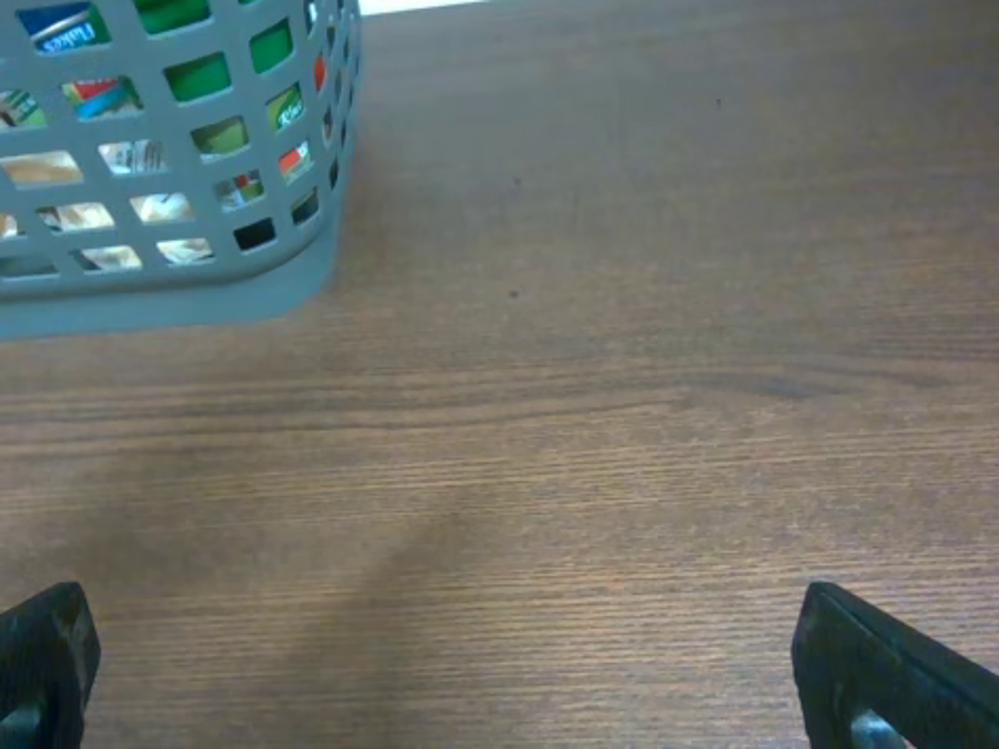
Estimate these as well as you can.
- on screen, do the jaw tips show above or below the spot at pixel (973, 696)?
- In the image, the jaw tips are above the spot at pixel (973, 696).
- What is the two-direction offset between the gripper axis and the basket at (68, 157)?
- It's 14.1 cm left and 3.8 cm up in the gripper's frame.
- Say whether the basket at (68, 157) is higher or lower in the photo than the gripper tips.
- The basket at (68, 157) is higher in the photo.
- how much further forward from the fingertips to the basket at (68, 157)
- Approx. 18.5 cm.
